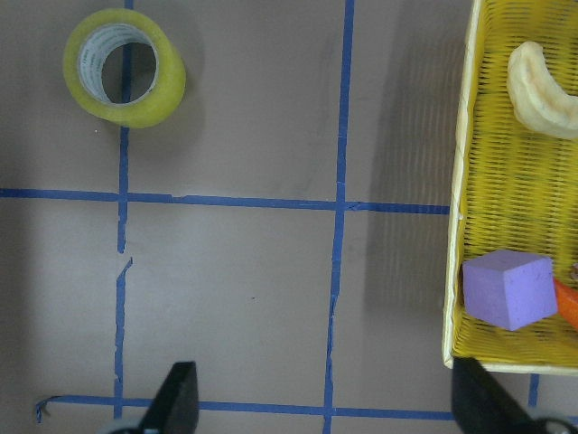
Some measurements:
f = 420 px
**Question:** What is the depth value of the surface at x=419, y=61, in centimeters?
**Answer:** Approximately 45.9 centimeters

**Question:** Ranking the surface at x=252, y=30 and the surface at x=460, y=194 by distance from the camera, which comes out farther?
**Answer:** The surface at x=252, y=30

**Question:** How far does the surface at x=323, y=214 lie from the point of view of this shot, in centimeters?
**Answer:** Approximately 46.9 centimeters

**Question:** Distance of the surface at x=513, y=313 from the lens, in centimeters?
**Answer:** Approximately 39.1 centimeters

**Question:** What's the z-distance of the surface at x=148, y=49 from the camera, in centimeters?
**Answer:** Approximately 46.1 centimeters

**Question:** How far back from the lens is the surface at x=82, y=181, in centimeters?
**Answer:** Approximately 47.0 centimeters

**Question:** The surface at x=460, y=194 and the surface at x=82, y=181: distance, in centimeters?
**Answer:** Approximately 40.1 centimeters

